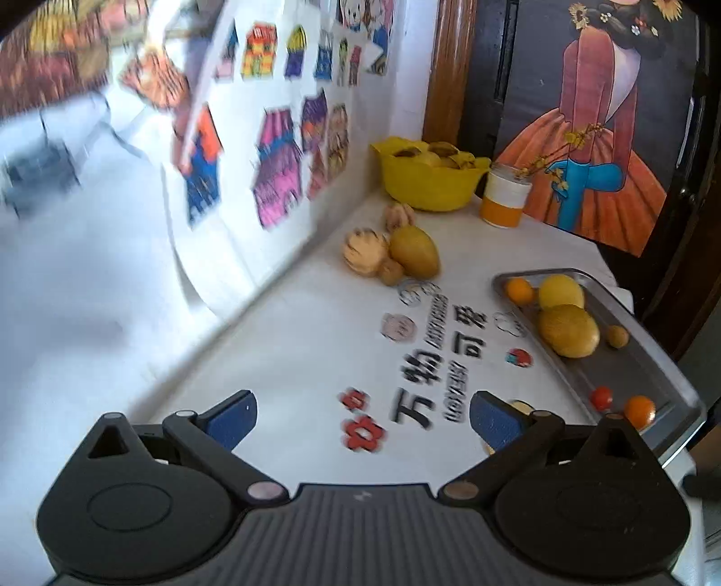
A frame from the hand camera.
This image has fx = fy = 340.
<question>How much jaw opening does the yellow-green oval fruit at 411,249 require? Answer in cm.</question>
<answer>About 4.7 cm.</answer>
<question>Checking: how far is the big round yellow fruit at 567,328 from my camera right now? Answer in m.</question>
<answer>It's 0.287 m away.</answer>
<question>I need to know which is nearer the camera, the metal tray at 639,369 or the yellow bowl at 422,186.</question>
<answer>The metal tray is nearer the lens.</answer>
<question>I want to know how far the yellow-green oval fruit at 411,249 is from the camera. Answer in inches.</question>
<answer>It's roughly 14.6 in from the lens.</answer>
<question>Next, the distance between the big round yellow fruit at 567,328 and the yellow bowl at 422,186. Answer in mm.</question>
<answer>Best guess: 326 mm.</answer>
